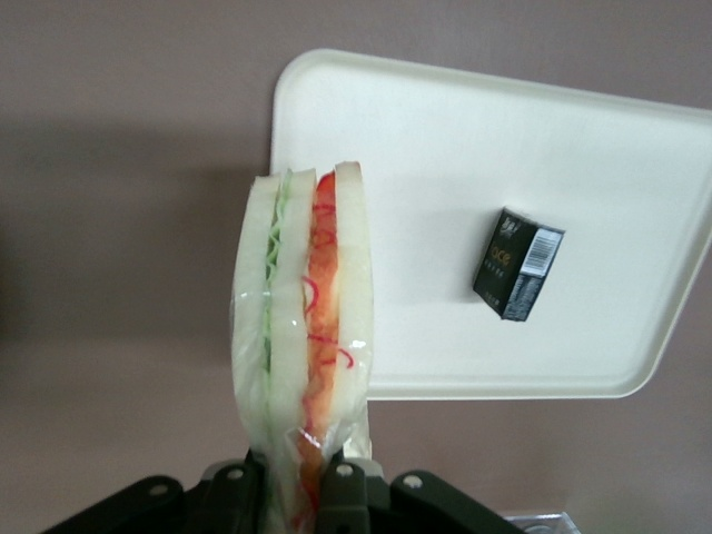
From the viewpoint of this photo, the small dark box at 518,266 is 30 centimeters away.
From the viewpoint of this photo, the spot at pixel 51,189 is 29 centimeters away.
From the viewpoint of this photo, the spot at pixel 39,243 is 30 centimeters away.
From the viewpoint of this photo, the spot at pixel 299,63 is 28 centimeters away.
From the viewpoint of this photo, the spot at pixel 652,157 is 34 centimeters away.
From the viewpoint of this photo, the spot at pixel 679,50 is 32 centimeters away.
